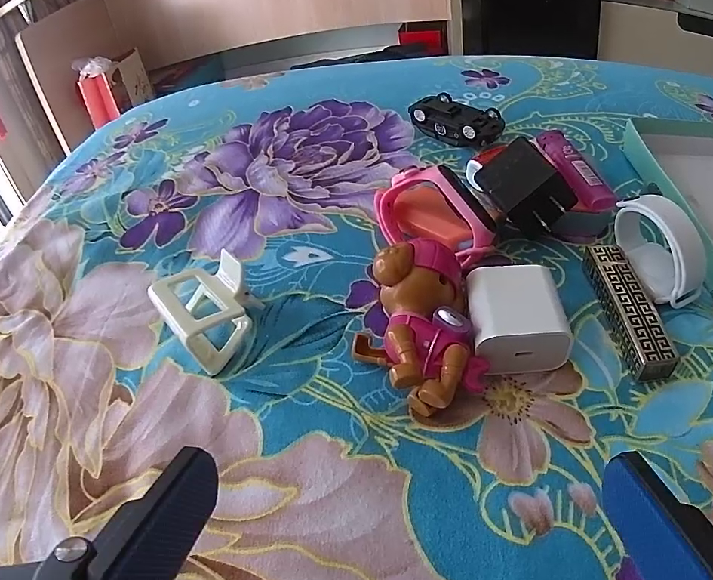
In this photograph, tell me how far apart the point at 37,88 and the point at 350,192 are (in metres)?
1.380

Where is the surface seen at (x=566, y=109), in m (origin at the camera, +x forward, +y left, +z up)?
(0.347, -0.175, 0.158)

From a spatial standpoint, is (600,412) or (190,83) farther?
(190,83)

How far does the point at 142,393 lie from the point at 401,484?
5.50 inches

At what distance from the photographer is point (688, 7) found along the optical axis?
3.199 ft

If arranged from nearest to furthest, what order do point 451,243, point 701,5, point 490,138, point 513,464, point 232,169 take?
point 513,464
point 451,243
point 490,138
point 232,169
point 701,5

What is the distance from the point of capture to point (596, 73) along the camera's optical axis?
0.387m

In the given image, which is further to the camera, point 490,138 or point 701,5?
point 701,5

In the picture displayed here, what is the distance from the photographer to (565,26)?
3.521 ft

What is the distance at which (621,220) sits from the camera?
0.721 feet

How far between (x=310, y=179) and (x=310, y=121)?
98 millimetres

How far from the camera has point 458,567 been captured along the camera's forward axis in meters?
0.139

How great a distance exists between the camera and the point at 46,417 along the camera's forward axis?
8.53 inches

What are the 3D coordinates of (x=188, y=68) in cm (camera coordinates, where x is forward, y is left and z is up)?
(147.3, 62.7, 80.4)

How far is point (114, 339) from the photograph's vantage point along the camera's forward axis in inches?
9.71

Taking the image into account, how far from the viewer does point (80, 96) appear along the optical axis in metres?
1.237

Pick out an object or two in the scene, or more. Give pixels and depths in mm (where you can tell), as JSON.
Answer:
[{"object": "tube", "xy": [576, 164], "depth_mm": 250}, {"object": "patterned bar", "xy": [629, 312], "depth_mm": 185}, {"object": "brown-and-pink plastic puppy toy", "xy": [424, 324], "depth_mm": 188}, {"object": "watch band", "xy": [659, 244]}, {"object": "charger cube", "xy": [519, 320], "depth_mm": 181}, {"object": "floral cloth", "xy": [262, 538], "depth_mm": 158}]

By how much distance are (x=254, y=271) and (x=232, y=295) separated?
1.68 inches
